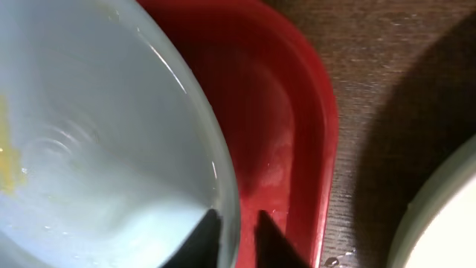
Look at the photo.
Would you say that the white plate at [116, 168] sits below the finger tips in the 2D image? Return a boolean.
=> False.
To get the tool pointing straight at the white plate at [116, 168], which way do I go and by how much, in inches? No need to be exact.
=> Adjust 2 inches left and 0 inches up.
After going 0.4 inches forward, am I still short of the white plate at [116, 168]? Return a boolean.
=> true
